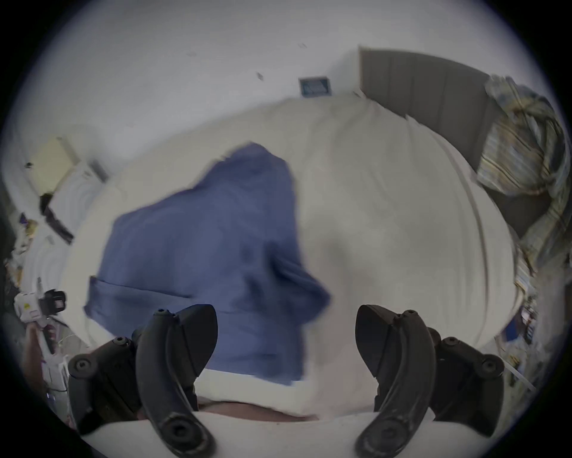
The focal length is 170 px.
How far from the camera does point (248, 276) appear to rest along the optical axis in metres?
0.240

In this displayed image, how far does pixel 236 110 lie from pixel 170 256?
3.209ft

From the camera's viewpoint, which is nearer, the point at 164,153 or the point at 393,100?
the point at 393,100

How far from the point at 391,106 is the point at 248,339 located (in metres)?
0.905

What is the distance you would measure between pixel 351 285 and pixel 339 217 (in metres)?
0.116

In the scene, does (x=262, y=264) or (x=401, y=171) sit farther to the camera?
(x=401, y=171)

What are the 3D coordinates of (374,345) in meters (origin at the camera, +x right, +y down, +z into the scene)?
(0.049, 0.065, 0.071)

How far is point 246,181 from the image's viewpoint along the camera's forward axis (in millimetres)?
354

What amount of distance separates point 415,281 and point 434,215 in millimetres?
144

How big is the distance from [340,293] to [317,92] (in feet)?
3.653

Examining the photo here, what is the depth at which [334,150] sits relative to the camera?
396mm

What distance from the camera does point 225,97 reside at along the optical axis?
0.778 metres

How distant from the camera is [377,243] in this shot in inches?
9.36

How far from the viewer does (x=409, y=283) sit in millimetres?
192

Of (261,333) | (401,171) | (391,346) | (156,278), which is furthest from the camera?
(401,171)

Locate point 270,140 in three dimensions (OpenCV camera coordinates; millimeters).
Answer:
(-52, -289, 502)

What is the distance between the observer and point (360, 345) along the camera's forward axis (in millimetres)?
85

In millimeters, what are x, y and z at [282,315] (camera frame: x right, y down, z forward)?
(-4, 114, 206)

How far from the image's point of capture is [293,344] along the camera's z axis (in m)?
0.183

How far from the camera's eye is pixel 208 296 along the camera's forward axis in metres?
0.235

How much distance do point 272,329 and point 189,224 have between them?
26.7 centimetres

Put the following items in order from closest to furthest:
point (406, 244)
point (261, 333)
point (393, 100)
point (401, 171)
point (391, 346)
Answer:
point (391, 346) → point (261, 333) → point (406, 244) → point (401, 171) → point (393, 100)

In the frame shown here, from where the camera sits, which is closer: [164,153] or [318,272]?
[318,272]
